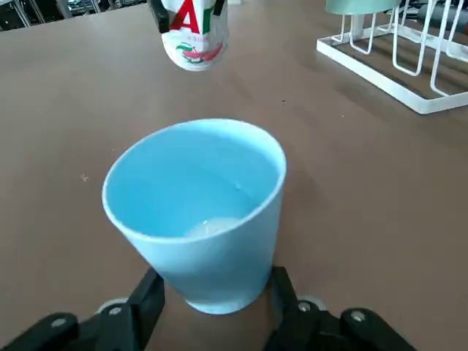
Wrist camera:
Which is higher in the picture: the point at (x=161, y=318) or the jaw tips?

The jaw tips.

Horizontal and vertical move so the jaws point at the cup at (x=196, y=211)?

Left 0.6 inches, up 1.2 inches.

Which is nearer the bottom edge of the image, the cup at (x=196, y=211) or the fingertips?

The fingertips.

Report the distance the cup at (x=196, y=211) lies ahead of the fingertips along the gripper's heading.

0.8 inches.

